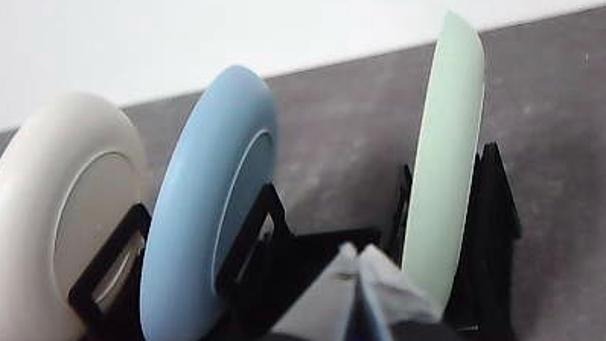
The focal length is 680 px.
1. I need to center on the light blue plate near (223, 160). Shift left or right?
left
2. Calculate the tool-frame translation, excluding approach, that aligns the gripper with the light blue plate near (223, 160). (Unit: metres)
left 0.079 metres, down 0.086 metres
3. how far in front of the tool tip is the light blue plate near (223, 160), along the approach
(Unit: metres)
approximately 0.254 metres
